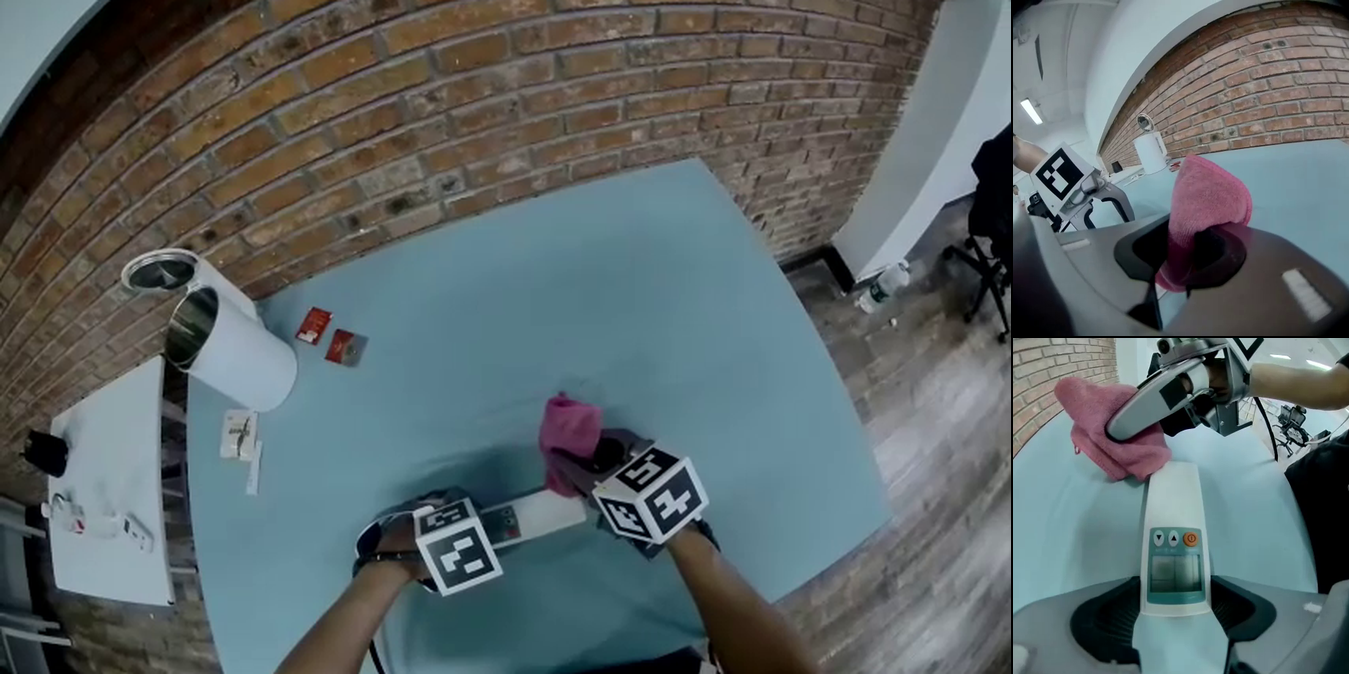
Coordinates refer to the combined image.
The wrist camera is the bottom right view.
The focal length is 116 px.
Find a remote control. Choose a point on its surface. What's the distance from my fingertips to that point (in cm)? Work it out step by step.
Where the fingertips would meet: at (1184, 574), depth ≈ 11.0 cm
Remote control: at (1174, 526), depth ≈ 10.6 cm
Ahead = object depth − fingertip depth = 10.6 − 11.0 = -0.4 cm
Right of the fingertips ≈ -1.0 cm
Down from the fingertips ≈ -4.8 cm
Straight-line distance = √(ahead² + right² + down²) = √((-0.4)² + (-1.0)² + (-4.8)²) = 4.9 cm
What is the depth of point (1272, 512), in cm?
15.5
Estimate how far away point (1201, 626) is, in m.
0.089
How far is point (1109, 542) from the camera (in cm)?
11.0
